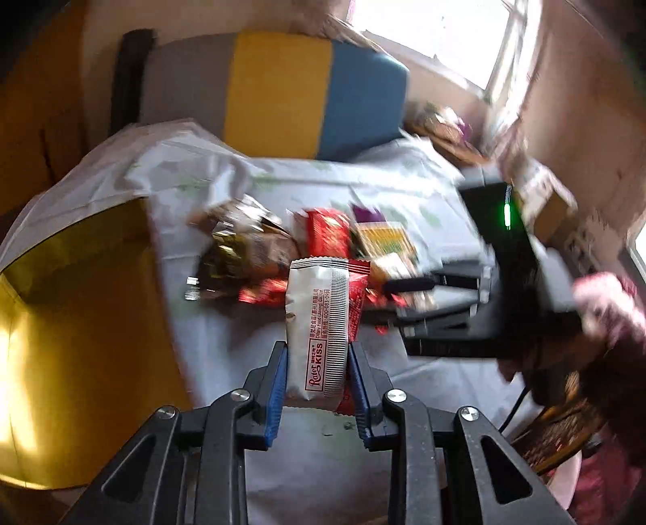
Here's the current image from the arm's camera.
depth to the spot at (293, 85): 0.672 metres.
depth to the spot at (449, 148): 0.910 metres.
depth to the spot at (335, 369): 0.108 metres.
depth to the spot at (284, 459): 0.126 metres.
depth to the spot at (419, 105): 1.048 metres.
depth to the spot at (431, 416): 0.069 metres.
